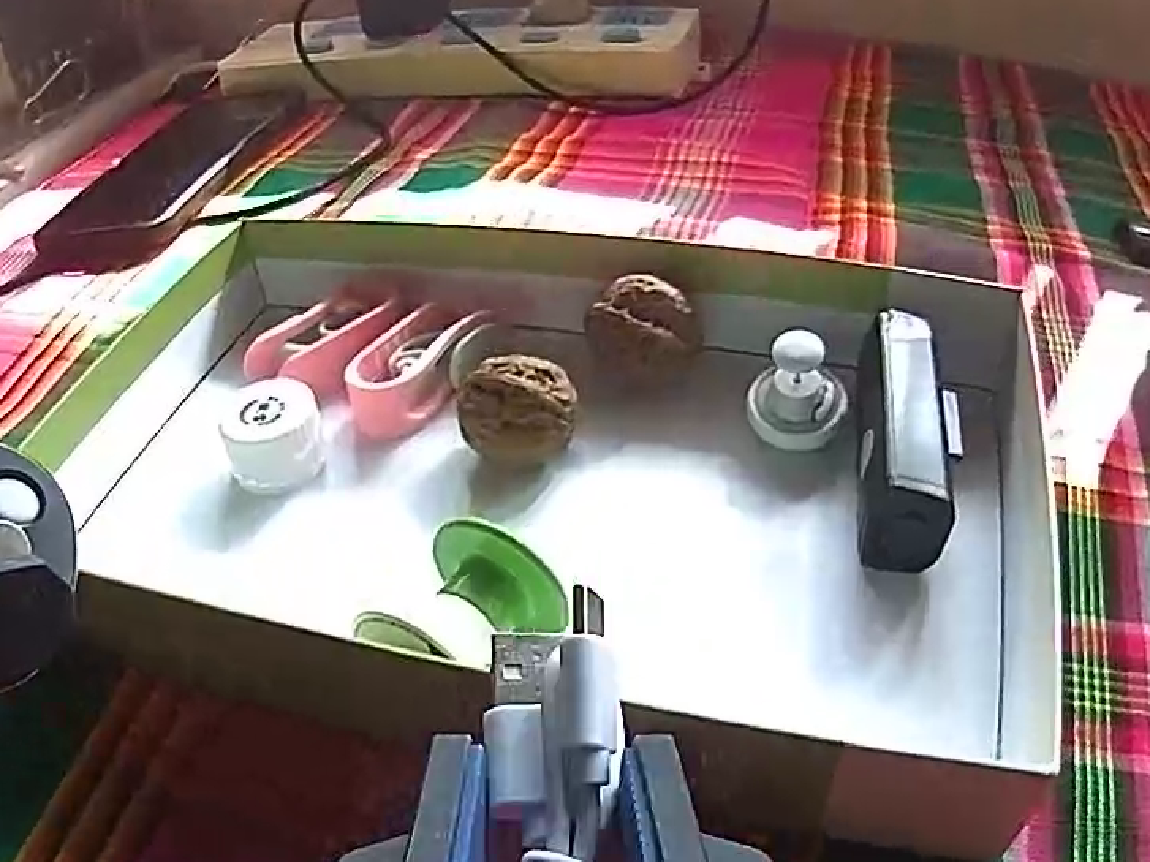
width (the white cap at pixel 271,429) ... 0.026 m
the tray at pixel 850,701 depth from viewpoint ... 0.192 m
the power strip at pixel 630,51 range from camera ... 0.411 m
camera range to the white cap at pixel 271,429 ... 0.242 m
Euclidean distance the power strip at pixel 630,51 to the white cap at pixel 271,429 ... 0.280 m
